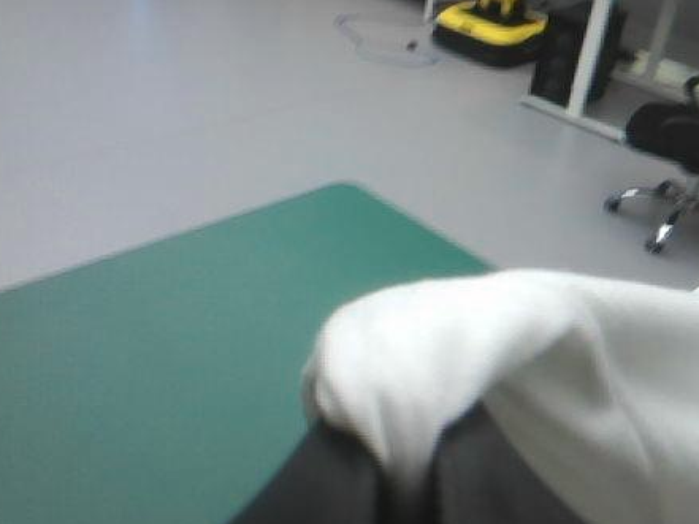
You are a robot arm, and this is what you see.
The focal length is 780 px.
distance the spot at (x=176, y=499) and the spot at (x=57, y=489)
[cm]

9.7

distance the spot at (x=40, y=372) and the spot at (x=227, y=512)
[cm]

25.0

distance the spot at (x=359, y=488) and the spot at (x=149, y=323)
[cm]

82.3

Which one is deeper in the image, the spot at (x=227, y=512) or the spot at (x=178, y=282)?

spot at (x=178, y=282)

Estimate the camera's range to the spot at (x=57, y=489). [cm]

69.2

Which is at less depth: the spot at (x=359, y=488) or the spot at (x=40, y=372)?

spot at (x=359, y=488)

Which would the camera see as farther away: the spot at (x=149, y=323) or the spot at (x=176, y=499)?

spot at (x=149, y=323)

